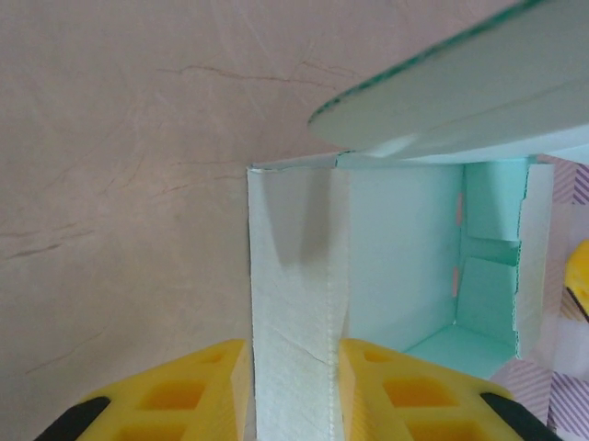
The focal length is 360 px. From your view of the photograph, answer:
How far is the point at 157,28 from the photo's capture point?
3.72 inches

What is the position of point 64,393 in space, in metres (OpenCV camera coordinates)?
(-0.055, 0.042, 0.088)

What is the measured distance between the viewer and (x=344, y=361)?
8.2cm

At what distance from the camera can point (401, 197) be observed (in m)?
0.17

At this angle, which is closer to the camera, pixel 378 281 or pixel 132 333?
pixel 132 333

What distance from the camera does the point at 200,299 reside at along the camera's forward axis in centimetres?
11.1

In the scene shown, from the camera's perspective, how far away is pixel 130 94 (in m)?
0.09

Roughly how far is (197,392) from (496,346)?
0.562ft

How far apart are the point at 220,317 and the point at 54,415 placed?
0.05 m

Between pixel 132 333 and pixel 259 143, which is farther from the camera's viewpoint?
pixel 259 143

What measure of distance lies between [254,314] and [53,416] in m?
0.06

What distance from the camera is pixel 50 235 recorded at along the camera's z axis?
8.3 centimetres

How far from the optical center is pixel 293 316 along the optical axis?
0.343ft

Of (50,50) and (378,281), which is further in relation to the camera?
(378,281)

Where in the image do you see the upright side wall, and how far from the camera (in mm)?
(294,267), 101 mm

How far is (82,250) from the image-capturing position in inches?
3.45

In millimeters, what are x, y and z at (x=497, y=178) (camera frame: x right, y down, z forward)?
(103, -21, 178)

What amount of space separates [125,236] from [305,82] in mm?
82
